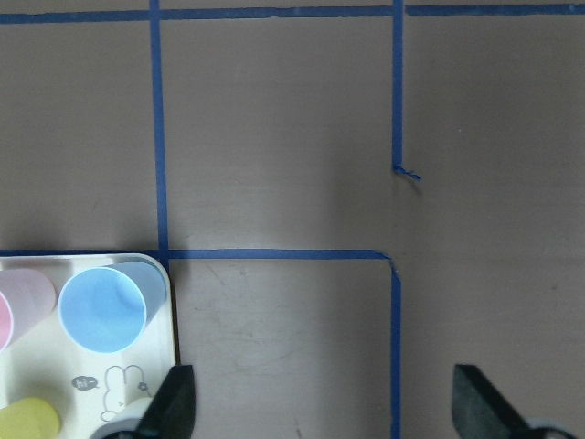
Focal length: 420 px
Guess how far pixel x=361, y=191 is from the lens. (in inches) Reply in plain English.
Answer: The z-distance from the camera to pixel x=361, y=191 is 16.8 in.
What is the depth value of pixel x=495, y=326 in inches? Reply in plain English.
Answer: From the viewpoint of this photo, pixel x=495, y=326 is 17.2 in away.
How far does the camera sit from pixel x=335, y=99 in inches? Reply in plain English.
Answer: The photo places pixel x=335, y=99 at a depth of 16.6 in.
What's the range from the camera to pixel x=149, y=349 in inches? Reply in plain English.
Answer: The estimated depth of pixel x=149, y=349 from the camera is 17.7 in.
